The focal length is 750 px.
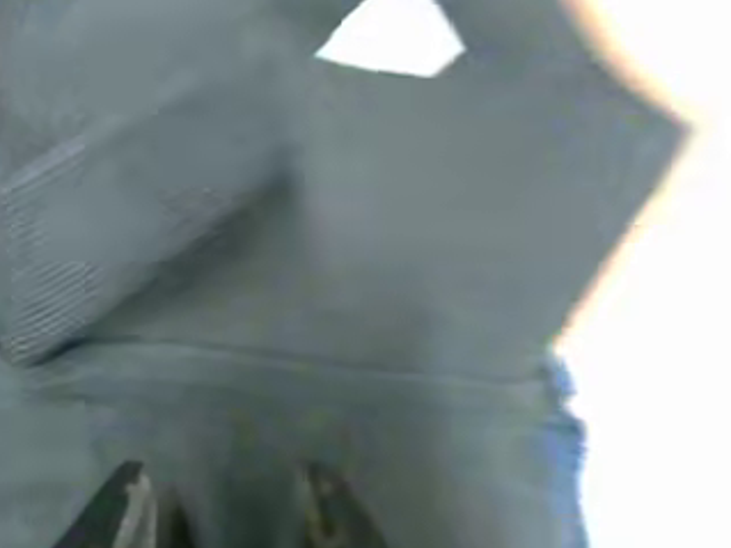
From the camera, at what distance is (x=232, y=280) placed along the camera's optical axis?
140mm

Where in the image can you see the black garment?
(184, 214)

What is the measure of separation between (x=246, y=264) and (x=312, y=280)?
0.52 inches

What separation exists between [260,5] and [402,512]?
10.1 centimetres

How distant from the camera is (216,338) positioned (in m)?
0.140

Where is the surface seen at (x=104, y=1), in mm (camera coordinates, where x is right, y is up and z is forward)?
(-50, 52, 134)

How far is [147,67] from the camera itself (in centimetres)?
13.8

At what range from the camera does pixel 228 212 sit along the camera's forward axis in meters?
0.138

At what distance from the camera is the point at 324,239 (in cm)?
14.4

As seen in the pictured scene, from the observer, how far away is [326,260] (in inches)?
5.70

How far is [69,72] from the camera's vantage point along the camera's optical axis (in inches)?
5.18

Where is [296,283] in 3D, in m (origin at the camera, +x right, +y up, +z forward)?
(-0.014, -0.002, 0.143)

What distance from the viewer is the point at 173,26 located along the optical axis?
0.458 ft
